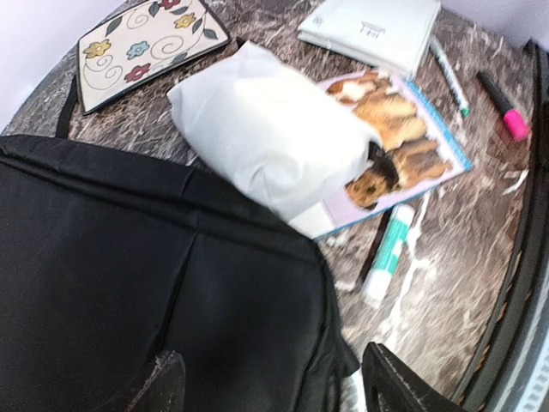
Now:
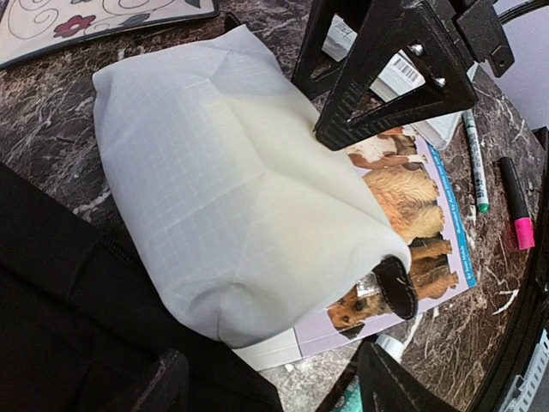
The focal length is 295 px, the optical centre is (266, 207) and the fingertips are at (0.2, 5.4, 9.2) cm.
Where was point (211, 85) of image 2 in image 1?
[238, 76]
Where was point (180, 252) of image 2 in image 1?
[239, 153]
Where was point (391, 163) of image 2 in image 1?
[372, 97]
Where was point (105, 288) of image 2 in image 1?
[201, 188]
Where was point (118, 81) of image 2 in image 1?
[185, 90]
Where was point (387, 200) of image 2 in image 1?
[374, 121]
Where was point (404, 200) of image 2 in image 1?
[388, 118]
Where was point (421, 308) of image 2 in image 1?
[422, 186]
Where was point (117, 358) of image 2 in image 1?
[213, 226]
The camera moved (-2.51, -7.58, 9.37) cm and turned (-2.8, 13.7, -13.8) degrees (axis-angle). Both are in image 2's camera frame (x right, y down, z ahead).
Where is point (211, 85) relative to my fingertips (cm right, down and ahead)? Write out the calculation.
Match in image 1: (238, 76)
Lens distortion: too large to triangulate
Depth ≈ 12.7 cm
Right of the camera ≈ -2.6 cm
Down from the camera ≈ -5.6 cm
Offset = (right, down, depth) - fingertips = (-2.6, -5.6, 12.7) - (0.2, 5.4, 9.2) = (-2.8, -11.0, 3.5) cm
If I closed now, would that point be between the fingertips? no
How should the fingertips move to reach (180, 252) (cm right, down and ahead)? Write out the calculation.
Match in image 1: (239, 153)
Lens distortion: small
Without the rotation = (239, 153) rotated by (2.8, -13.7, 13.8) degrees = (182, 121)
Shift in y = 121 - 252 = -131 px
Pixels from centre = 121 - 207 = -86 px
Depth = (focal length · move down - pixels from centre · move ahead) / shift = (295 · (-7.58) - (-86) · 9.37) / (-131) = (-2236.1 - (-805.82)) / (-131) = -1430.28 / (-131) = 10.9 cm
Right of the camera = (x - centre x) · depth / focal length = (180 - 266) · 10.9 / 295 = -3.2 cm
Down from the camera = (y - centre y) · depth / focal length = (252 - 207) · 10.9 / 295 = 1.7 cm
Offset = (right, down, depth) - fingertips = (-3.2, 1.7, 10.9) - (0.2, 5.4, 9.2) = (-3.4, -3.7, 1.7) cm
If I closed now, would that point be between the fingertips? no
